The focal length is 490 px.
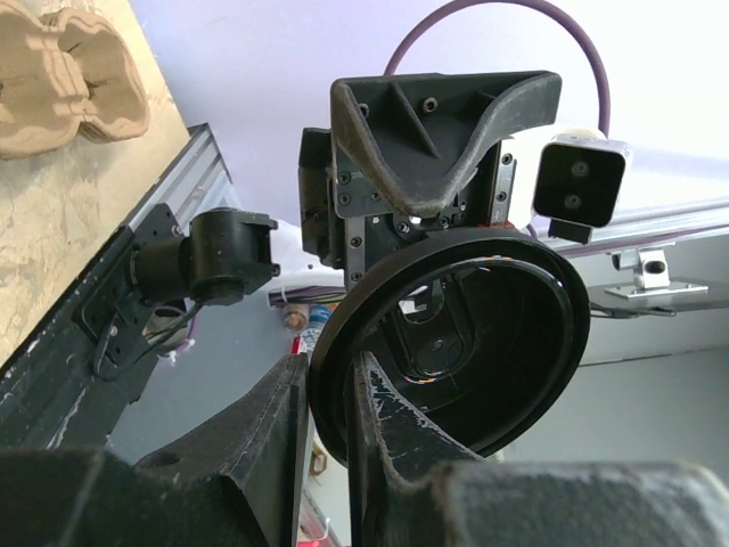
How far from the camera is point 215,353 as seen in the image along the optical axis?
2.134 ft

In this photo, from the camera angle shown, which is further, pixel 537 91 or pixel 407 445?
pixel 537 91

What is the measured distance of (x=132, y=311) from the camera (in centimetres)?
48.6

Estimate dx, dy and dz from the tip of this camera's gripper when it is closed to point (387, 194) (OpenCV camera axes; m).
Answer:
(0.018, -0.051, 0.003)

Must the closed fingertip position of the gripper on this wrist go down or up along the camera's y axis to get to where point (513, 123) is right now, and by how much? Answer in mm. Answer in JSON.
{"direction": "up", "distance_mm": 89}

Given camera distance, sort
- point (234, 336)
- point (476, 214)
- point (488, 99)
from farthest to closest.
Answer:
1. point (234, 336)
2. point (476, 214)
3. point (488, 99)

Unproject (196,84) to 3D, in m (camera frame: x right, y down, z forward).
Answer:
(-0.237, -0.265, 0.684)

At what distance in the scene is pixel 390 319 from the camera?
15.5 centimetres

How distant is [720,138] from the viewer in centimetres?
71.3

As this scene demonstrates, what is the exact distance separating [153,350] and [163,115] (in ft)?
1.004

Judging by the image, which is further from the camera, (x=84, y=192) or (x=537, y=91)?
(x=84, y=192)

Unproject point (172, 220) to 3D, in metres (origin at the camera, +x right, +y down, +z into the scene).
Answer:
(-0.232, -0.064, 0.585)

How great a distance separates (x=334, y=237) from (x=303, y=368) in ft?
0.425

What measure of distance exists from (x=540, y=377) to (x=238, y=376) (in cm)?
60.5

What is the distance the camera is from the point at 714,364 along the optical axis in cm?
326.0

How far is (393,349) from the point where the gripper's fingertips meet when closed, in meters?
0.025

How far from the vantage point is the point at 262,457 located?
7.5 cm

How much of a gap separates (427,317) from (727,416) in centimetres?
355.1

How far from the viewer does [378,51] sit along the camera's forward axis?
63.8 centimetres

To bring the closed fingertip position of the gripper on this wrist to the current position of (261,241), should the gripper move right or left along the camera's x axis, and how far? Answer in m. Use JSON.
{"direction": "left", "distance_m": 0.091}

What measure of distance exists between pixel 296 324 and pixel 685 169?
2.213 feet

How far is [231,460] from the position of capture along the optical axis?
2.76 inches

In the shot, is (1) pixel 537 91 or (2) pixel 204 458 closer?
(2) pixel 204 458

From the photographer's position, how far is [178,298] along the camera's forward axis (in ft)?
1.638

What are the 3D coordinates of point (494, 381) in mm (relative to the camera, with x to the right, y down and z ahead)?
(46, 38, 173)

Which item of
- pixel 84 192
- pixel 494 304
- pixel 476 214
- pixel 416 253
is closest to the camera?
pixel 416 253

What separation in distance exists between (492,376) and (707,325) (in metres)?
3.861
